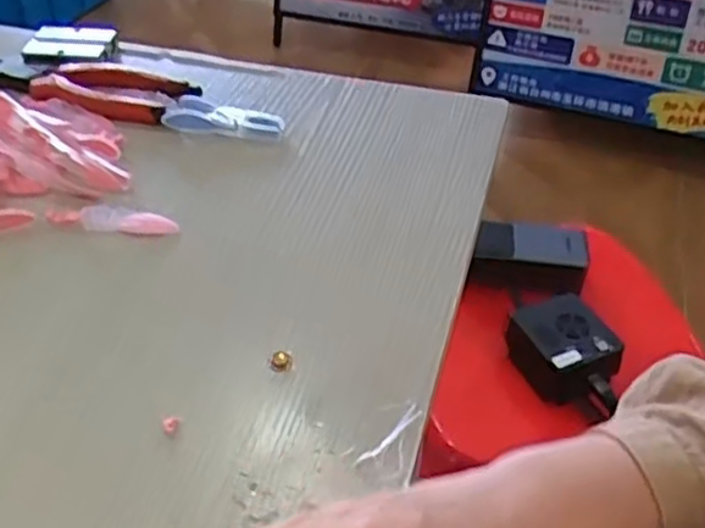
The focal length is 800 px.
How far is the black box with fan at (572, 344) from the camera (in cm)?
71.8
